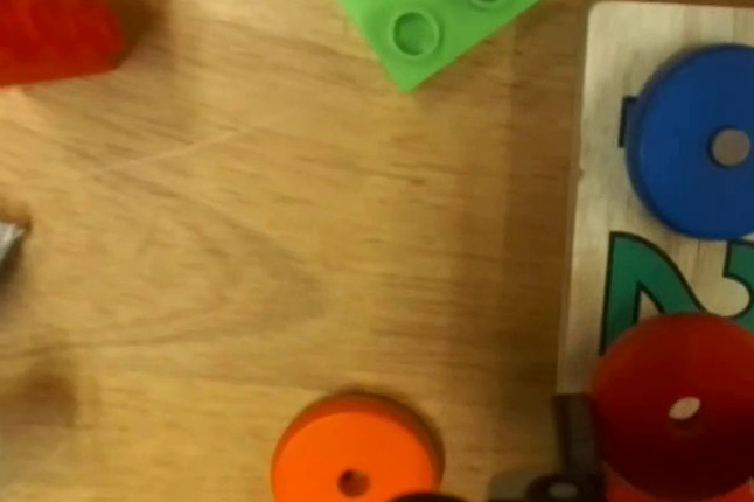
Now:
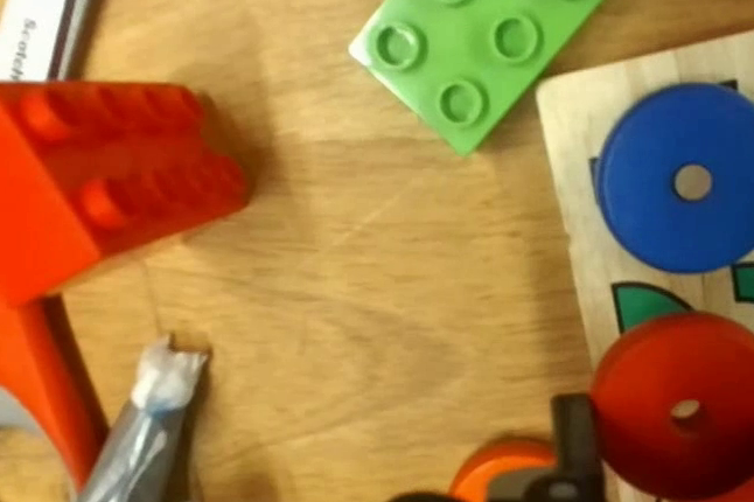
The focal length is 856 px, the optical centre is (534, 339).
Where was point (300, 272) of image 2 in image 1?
[164, 162]
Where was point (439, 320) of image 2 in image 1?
[314, 253]
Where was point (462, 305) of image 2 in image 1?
[344, 243]
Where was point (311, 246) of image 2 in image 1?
[184, 136]
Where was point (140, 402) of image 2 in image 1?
out of view
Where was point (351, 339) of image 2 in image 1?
[208, 250]
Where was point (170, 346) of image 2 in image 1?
out of view
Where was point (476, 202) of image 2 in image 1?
[387, 138]
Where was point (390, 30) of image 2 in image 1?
out of view
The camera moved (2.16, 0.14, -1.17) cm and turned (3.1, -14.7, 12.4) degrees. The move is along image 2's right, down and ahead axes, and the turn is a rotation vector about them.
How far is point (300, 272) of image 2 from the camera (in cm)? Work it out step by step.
In image 1: (164, 162)
Lens distortion: small
Without the rotation = (164, 162) rotated by (-3.1, 14.7, -12.4) degrees = (382, 275)
Parallax in x = 382 - 300 = 82 px
Pixels from centre = 382 - 534 = -152 px
Depth = (focal length × move right - pixels from centre × move ahead) / parallax = (856 × 2.16 - (-152) × (-1.17)) / 82 = (1848.96 - 177.84) / 82 = 1671.12 / 82 = 20.4 cm
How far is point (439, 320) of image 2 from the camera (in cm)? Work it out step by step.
In image 1: (314, 253)
Lens distortion: small
Without the rotation = (314, 253) rotated by (-3.1, 14.7, -12.4) degrees = (529, 326)
Parallax in x = 529 - 439 = 90 px
Pixels from centre = 529 - 534 = -5 px
Depth = (focal length × move right - pixels from centre × move ahead) / parallax = (856 × 2.16 - (-5) × (-1.17)) / 90 = (1848.96 - 5.85) / 90 = 1843.11 / 90 = 20.5 cm
